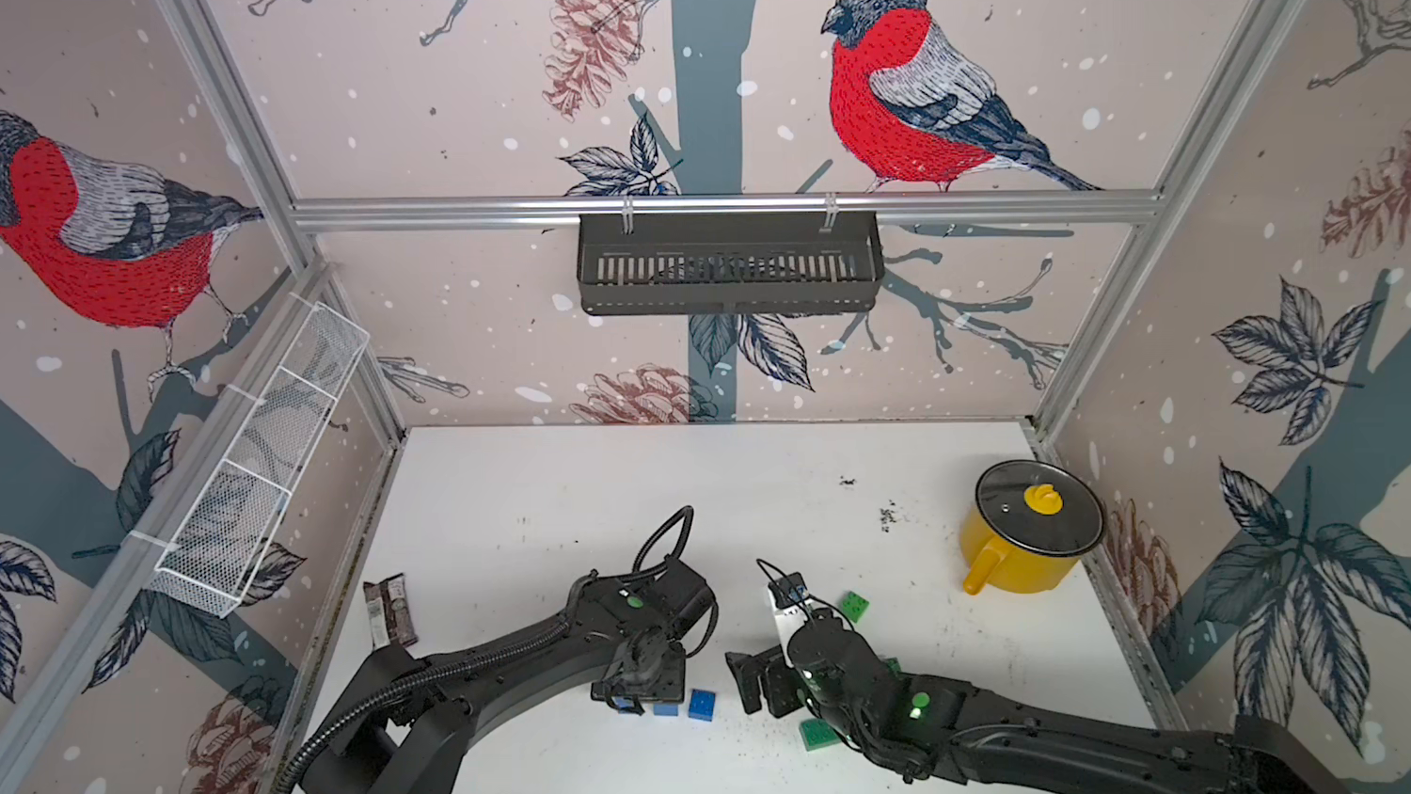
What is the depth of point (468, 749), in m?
0.49
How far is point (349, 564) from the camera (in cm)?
111.7
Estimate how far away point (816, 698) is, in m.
0.64
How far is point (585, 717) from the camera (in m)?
0.90
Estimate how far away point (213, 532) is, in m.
0.81
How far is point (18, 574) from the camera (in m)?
0.59
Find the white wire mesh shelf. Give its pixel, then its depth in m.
(218, 538), 0.810 m
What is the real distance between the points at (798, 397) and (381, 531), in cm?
74.0
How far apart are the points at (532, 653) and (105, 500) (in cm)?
49.9
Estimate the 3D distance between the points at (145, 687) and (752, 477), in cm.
84.5
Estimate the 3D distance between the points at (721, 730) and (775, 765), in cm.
8.0
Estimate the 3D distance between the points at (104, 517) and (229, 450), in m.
0.13
